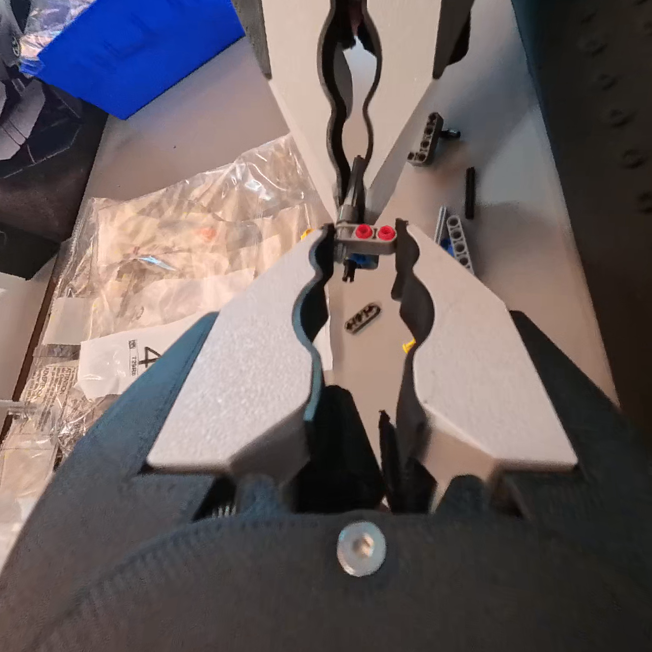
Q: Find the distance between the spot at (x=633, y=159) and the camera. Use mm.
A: That's 144 millimetres.
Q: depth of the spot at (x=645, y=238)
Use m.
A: Estimated at 0.138 metres.
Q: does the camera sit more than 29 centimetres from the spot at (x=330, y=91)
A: no
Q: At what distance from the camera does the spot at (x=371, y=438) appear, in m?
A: That's 0.211 metres.
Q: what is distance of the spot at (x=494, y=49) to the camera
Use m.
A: The camera is 0.218 metres from the spot at (x=494, y=49).
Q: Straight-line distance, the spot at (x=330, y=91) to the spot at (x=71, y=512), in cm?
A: About 13.7 centimetres apart.
